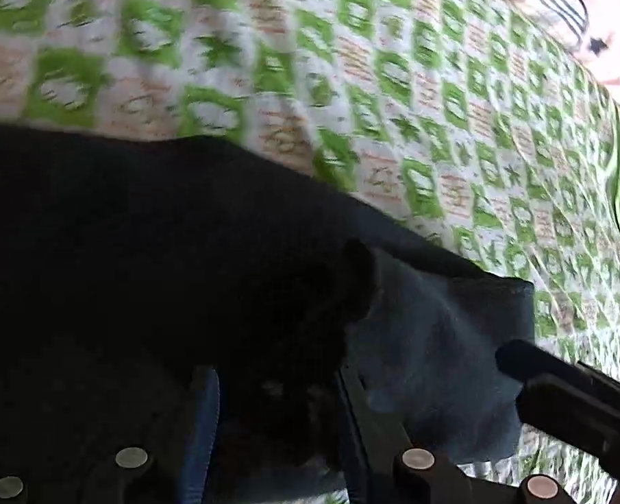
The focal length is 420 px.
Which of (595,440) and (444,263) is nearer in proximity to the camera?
(595,440)

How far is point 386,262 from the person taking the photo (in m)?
0.180

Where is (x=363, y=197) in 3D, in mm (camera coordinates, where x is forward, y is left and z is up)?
(261, -34, 34)

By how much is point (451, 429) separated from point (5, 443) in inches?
8.24

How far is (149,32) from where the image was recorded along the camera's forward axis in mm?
195

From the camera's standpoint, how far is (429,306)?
0.195 meters

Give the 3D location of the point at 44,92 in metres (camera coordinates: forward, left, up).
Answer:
(0.163, 0.126, 0.079)

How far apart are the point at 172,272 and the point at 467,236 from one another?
9.21 inches

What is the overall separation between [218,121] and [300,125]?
4.7 centimetres

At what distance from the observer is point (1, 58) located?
0.492 ft

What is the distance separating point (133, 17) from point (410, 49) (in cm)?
22.9

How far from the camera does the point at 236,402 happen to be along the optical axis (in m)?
0.164

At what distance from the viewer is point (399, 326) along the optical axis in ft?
0.592

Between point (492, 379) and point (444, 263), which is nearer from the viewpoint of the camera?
point (492, 379)

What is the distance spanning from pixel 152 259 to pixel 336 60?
0.200 meters

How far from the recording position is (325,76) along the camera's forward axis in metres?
0.254

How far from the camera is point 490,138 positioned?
0.381 m

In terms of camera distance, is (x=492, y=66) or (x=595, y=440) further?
(x=492, y=66)

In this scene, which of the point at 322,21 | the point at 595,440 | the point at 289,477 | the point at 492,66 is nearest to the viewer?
the point at 595,440

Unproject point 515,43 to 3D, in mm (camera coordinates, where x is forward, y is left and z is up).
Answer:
(415, -249, 248)

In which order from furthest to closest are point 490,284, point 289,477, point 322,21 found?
point 322,21 → point 490,284 → point 289,477

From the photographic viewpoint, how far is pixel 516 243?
13.60 inches

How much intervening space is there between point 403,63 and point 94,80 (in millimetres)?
242
